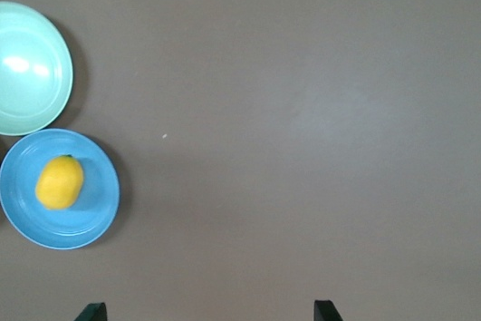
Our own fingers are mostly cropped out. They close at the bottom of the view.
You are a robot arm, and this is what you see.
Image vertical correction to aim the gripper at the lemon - up
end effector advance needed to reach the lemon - 36.6 cm
